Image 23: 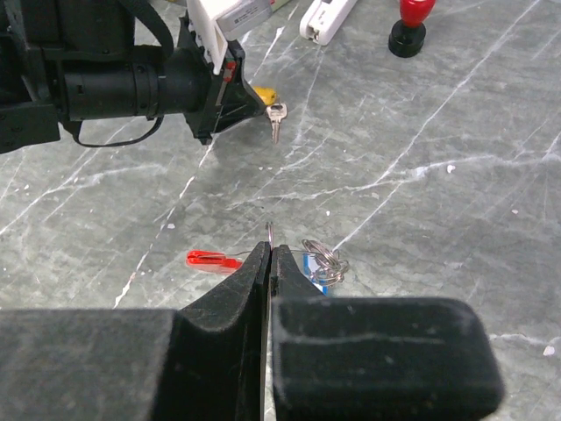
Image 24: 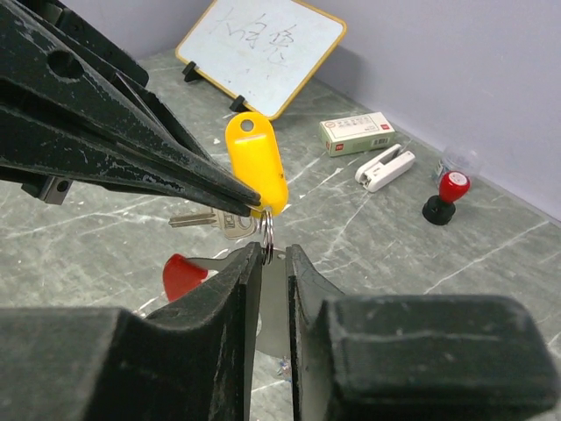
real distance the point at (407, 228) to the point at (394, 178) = 9.2cm
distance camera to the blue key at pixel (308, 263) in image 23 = 36.1cm
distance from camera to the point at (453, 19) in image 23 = 42.0cm
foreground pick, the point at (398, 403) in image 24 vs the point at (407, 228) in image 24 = the point at (398, 403) in image 24
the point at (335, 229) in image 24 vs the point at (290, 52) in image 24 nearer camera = the point at (335, 229) in image 24
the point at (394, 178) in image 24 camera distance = 53.6cm
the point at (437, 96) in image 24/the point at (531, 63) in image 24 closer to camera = the point at (531, 63) in image 24
